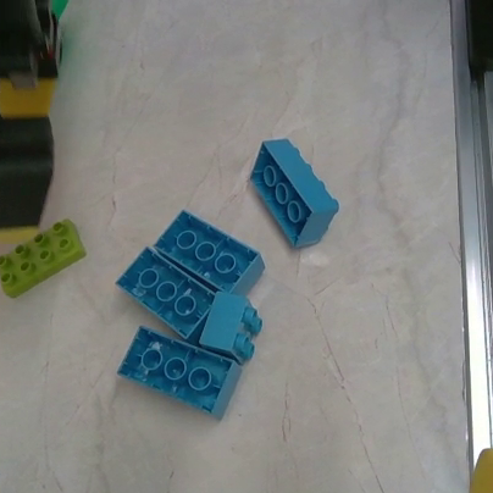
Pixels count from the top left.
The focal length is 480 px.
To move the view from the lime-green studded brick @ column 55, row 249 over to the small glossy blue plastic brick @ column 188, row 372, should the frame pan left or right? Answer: right
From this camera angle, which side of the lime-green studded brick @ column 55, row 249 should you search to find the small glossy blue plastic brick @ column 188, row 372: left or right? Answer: right
